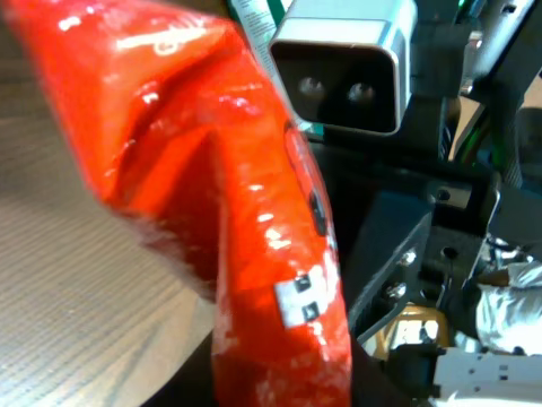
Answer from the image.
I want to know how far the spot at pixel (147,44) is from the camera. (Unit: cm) 7.2 centimeters
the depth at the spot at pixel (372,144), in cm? 15.1 centimeters
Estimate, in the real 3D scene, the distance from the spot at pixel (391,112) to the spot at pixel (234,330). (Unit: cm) 8.5 centimeters
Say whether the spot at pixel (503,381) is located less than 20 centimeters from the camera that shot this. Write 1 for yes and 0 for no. 0
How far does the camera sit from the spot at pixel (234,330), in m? 0.062 meters
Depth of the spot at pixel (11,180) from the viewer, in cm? 22.2 centimeters
